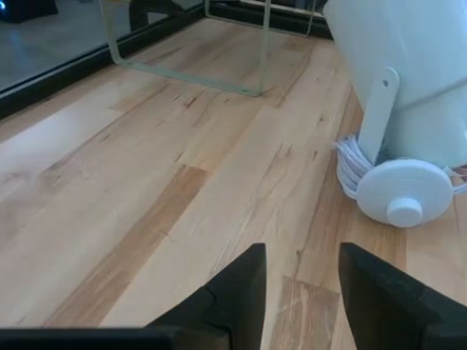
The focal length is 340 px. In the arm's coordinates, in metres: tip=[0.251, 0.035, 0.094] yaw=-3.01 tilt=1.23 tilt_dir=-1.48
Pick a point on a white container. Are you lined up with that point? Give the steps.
White container: at (428, 37)
Where the gripper would land, going straight down: below the picture
Error right in the picture ≈ 0.088 m
Error up in the picture ≈ 0.164 m
Picture right, in the arm's axes = (cos(yaw), sin(yaw)) = (cos(-3.01), sin(-3.01)) = (-0.991, -0.131)
Picture up, in the arm's axes = (-sin(yaw), cos(yaw)) = (0.131, -0.991)
Move = error right × picture right + error up × picture up = 0.088 × (-0.991, -0.131) + 0.164 × (0.131, -0.991) = (-0.066, -0.174) m
New position = tip + move = (0.251, 0.035) + (-0.066, -0.174) = (0.185, -0.139) m
Distance to move = √((-0.066)² + (-0.174)²) = 0.186 m
Lined up (within 0.02 m)? 0.186 ≥ 0.02, so no
